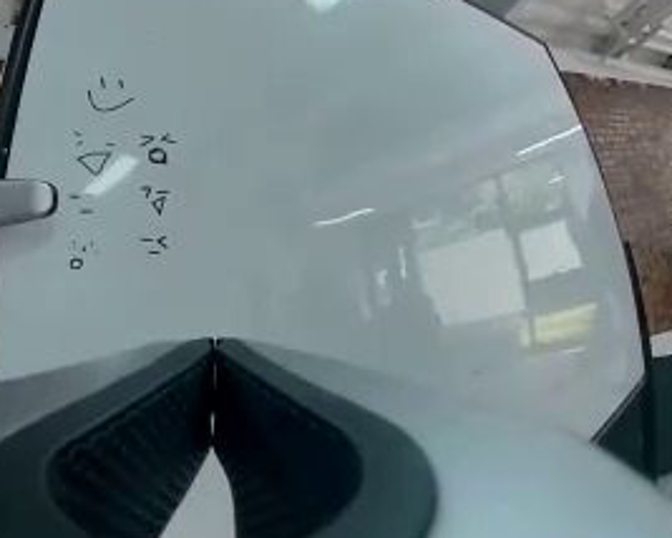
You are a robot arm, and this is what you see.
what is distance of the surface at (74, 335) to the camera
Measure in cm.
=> approx. 22.2 cm
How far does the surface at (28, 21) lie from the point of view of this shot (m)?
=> approx. 0.203 m
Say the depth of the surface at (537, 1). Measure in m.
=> approx. 1.978 m
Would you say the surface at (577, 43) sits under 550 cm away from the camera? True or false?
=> true
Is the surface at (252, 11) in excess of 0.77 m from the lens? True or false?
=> false
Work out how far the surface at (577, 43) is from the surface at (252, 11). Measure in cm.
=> approx. 306.3 cm
